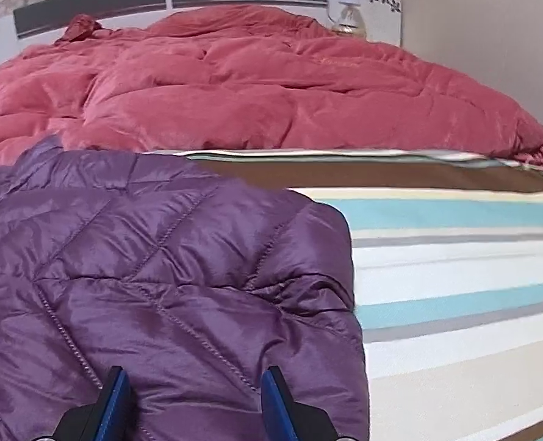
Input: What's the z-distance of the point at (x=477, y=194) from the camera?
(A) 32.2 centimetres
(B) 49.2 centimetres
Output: A
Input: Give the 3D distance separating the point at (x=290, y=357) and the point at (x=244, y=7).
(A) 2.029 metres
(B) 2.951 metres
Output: A
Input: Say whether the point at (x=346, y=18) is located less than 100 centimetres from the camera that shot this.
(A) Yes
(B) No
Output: B
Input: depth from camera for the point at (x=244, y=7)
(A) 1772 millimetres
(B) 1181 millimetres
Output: A
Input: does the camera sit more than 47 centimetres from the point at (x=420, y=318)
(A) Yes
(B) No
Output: B
